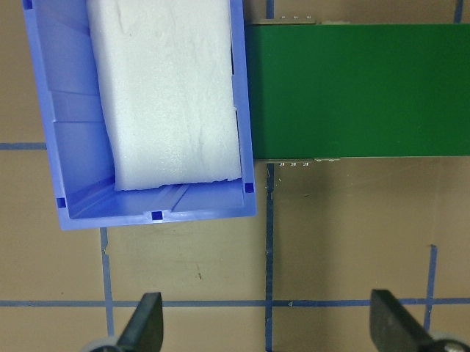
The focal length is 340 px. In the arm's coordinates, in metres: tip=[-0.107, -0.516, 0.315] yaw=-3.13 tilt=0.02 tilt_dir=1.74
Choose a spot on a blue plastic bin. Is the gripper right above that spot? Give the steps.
Blue plastic bin: at (89, 202)
Going straight down, the gripper lands at: (250, 212)
Error right in the image ≈ -0.178 m
Error up in the image ≈ 0.006 m
Image right, in the arm's axes = (cos(yaw), sin(yaw)) = (cos(-3.13), sin(-3.13)) = (-1.000, -0.012)
Image up, in the arm's axes = (-sin(yaw), cos(yaw)) = (0.012, -1.000)
Move = error right × image right + error up × image up = -0.178 × (-1.000, -0.012) + 0.006 × (0.012, -1.000) = (0.178, -0.004) m
Goal = tip + move = (-0.107, -0.516) + (0.178, -0.004) = (0.071, -0.520) m
Distance to move = √(0.178² + (-0.004)²) = 0.178 m
Lined up (within 0.02 m)? 0.178 ≥ 0.02, so no
